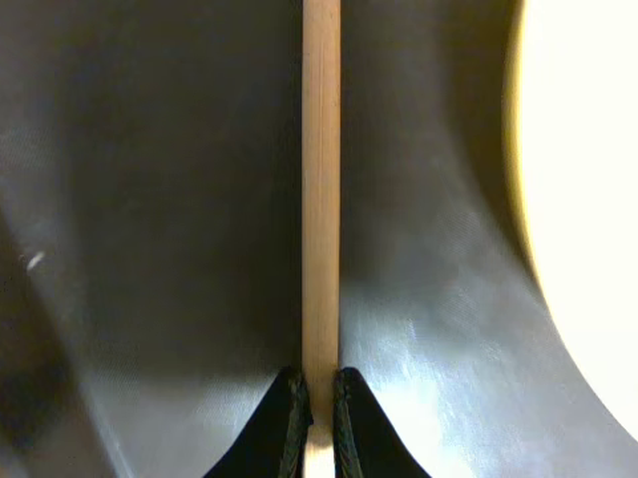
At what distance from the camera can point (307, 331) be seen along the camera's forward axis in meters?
0.093

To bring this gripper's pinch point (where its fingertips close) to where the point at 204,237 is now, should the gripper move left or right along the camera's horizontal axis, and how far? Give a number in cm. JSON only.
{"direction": "left", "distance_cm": 2.2}

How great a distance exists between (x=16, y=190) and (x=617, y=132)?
0.404ft

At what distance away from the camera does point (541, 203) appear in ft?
0.294

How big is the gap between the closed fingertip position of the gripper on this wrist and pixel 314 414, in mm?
5

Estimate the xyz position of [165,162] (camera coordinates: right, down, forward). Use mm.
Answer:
(-31, -16, 88)

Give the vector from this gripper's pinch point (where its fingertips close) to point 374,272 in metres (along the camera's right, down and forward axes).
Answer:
(0.015, -0.026, 0.001)

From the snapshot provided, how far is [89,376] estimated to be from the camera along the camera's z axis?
9.5 centimetres

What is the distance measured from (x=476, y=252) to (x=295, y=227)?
0.041 m

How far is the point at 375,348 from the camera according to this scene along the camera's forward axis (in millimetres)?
100

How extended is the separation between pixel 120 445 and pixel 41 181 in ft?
0.204

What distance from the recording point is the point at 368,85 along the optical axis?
88 mm

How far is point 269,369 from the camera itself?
99 millimetres

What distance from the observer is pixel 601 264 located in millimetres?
95

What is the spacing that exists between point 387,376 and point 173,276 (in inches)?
2.13

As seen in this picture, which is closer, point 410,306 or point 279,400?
point 279,400

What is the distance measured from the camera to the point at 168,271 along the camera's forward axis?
92mm

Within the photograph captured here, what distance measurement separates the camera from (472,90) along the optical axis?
3.55 inches

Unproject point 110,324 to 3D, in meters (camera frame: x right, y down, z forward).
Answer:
(-0.046, 0.019, 0.094)

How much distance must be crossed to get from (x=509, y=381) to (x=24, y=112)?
12.2cm

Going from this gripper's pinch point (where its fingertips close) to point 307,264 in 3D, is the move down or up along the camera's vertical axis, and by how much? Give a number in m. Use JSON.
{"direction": "up", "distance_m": 0.028}

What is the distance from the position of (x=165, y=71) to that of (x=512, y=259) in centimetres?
8.5

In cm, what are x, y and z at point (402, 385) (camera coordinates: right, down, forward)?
(2.0, 3.5, 10.3)
